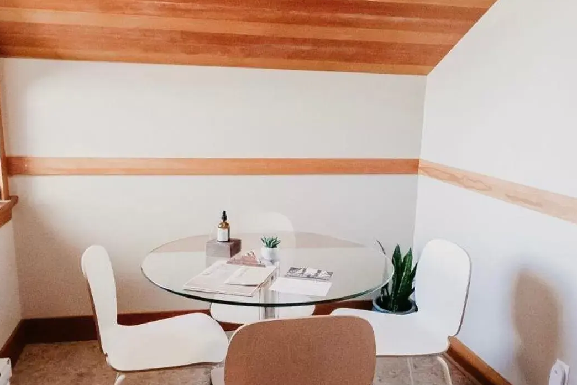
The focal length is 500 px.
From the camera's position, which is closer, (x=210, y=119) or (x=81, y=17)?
(x=81, y=17)

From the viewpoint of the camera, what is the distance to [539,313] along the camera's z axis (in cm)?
214

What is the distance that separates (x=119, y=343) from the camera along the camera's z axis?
6.28ft

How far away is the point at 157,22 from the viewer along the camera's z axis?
2.46m

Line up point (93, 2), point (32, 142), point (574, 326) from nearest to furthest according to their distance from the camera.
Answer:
point (574, 326) → point (93, 2) → point (32, 142)

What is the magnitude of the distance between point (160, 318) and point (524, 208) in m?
2.17

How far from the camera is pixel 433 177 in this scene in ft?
10.2

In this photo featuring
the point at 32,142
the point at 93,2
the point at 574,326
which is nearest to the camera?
the point at 574,326

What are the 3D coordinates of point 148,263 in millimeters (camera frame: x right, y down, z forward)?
(-561, 292, 2029)

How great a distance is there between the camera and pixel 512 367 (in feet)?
7.63

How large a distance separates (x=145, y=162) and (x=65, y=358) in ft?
3.86

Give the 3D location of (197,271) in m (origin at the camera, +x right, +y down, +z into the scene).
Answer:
(-0.36, 0.31, 1.96)

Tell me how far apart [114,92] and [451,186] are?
6.47 feet

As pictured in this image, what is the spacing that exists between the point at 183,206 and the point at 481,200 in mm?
1676

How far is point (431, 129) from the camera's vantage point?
3.13m

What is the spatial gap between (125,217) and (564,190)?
2269 millimetres

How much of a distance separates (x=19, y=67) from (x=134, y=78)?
0.58 meters

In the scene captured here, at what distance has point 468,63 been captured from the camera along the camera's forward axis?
8.88 feet

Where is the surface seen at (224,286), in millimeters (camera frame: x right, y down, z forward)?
(-228, 342, 1788)

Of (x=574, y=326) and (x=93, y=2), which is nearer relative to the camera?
(x=574, y=326)

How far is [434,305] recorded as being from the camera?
2.20 meters

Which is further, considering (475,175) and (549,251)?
(475,175)

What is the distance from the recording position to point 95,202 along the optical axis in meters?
2.90
